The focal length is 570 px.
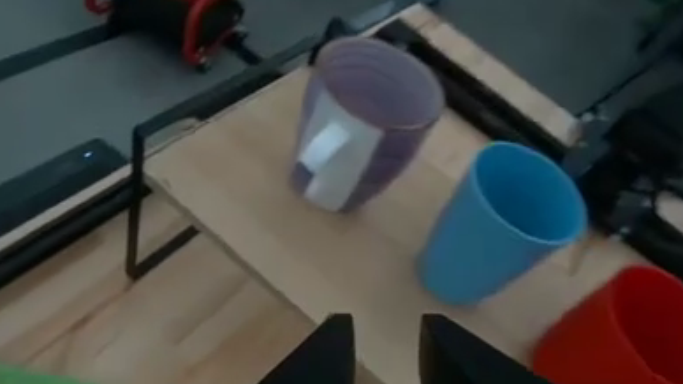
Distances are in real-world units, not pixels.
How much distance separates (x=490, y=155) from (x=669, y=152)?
41.7 centimetres

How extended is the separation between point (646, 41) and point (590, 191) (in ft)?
10.025

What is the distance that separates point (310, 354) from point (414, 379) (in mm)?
297

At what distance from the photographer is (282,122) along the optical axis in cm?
46.4

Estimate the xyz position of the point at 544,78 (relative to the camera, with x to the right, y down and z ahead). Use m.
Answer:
(0.951, -0.525, 2.726)

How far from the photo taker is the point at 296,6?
2.406m

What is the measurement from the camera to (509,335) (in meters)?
0.407

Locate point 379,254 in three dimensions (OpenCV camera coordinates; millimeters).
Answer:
(27, 46, 414)

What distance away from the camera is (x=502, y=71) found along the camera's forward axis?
0.907m

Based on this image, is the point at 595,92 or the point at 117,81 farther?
the point at 595,92

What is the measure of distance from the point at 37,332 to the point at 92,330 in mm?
40

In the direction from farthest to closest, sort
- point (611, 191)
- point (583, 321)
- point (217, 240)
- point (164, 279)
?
point (611, 191)
point (164, 279)
point (217, 240)
point (583, 321)

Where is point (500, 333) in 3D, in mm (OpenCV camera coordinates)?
(116, 103, 406)

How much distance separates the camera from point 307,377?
7.5 centimetres

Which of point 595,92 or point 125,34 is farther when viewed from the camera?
point 595,92

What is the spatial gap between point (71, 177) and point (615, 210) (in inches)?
32.84

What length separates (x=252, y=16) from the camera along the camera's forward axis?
225.2cm

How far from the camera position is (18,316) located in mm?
442

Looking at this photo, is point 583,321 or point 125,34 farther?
point 125,34

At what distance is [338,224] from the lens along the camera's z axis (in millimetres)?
418

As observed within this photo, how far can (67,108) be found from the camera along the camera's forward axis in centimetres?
167.7

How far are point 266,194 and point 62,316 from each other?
20.3 centimetres

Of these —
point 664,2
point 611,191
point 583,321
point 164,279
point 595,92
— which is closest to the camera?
point 583,321
